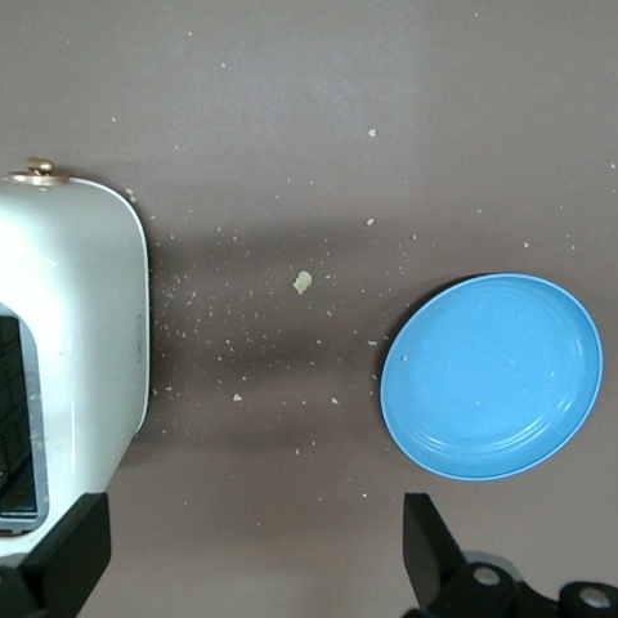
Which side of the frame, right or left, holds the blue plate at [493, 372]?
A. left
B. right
B.
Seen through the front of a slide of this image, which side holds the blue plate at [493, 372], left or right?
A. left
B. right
B.
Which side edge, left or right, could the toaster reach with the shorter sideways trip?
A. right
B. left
B.
